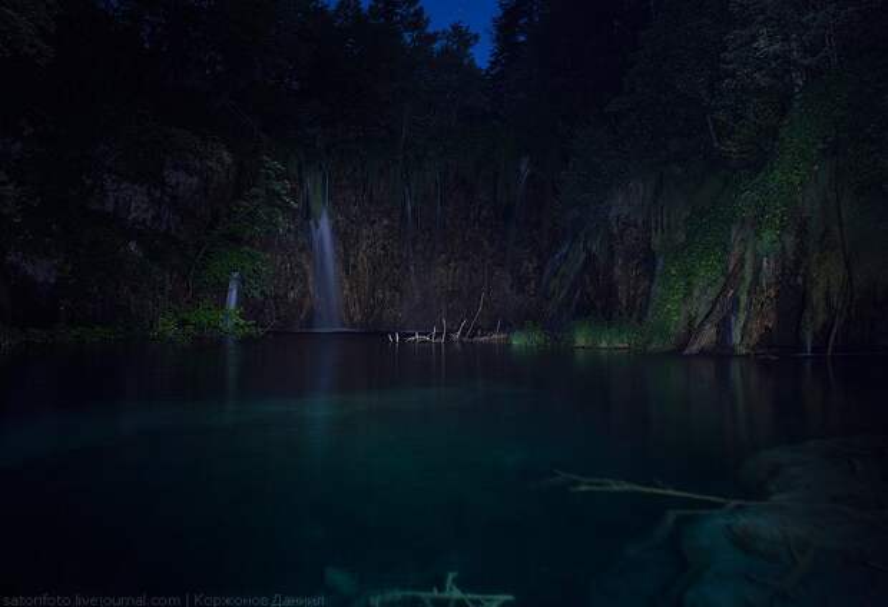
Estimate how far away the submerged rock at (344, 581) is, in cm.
295.4
